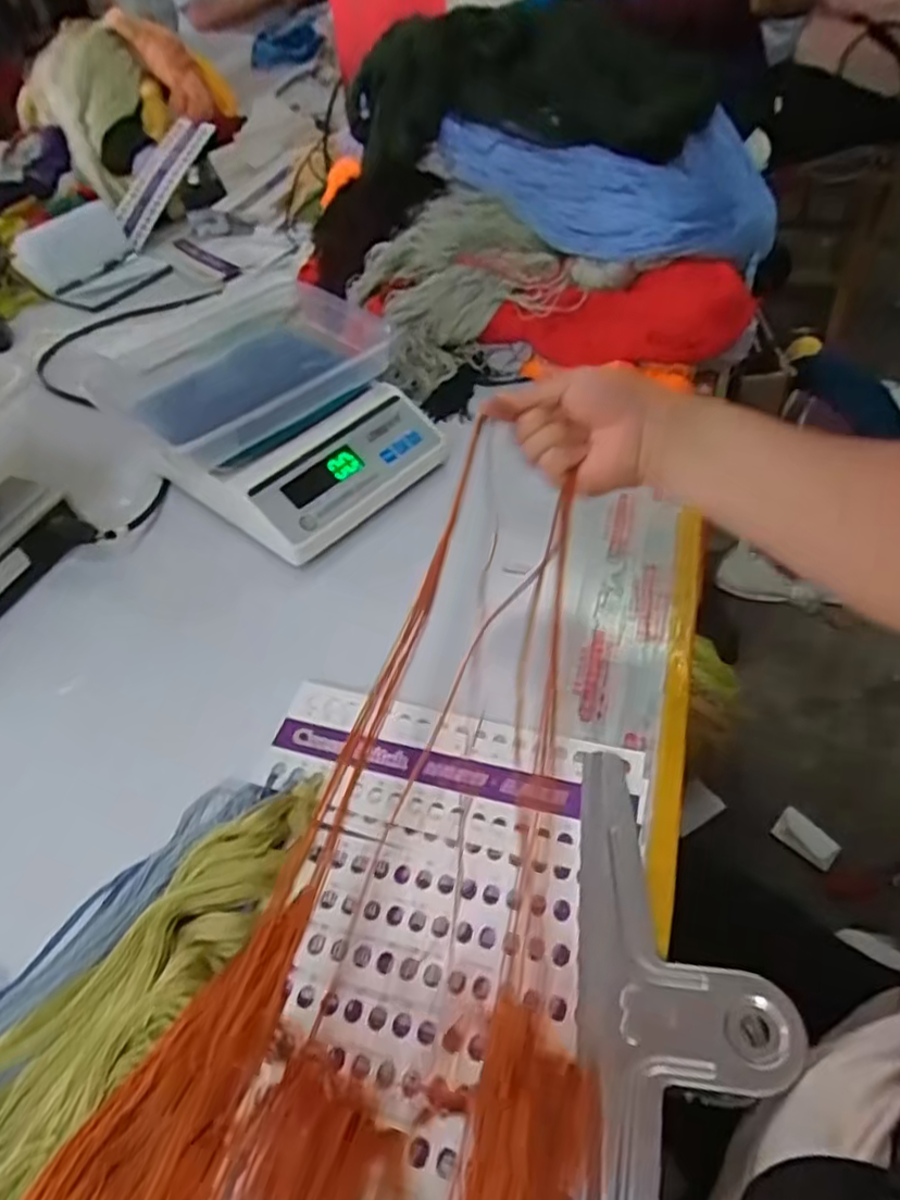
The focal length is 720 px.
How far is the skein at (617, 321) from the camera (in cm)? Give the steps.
Opposite edges: (482, 342), (743, 279)
Real size ≈ 26.4 cm
Size in pixels = sqrt((743 - 482)^2 + (342 - 279)^2) = 268 px
Distance = focal length * real size / size in pixels = 720 * 26.4 / 268 = 70.9 cm
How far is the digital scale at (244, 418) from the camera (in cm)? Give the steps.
Opposite edges: (204, 312), (361, 524)
Real size ≈ 24.3 cm
Size in pixels = sqrt((361 - 204)^2 + (524 - 312)^2) = 264 px
Distance = focal length * real size / size in pixels = 720 * 24.3 / 264 = 66.3 cm
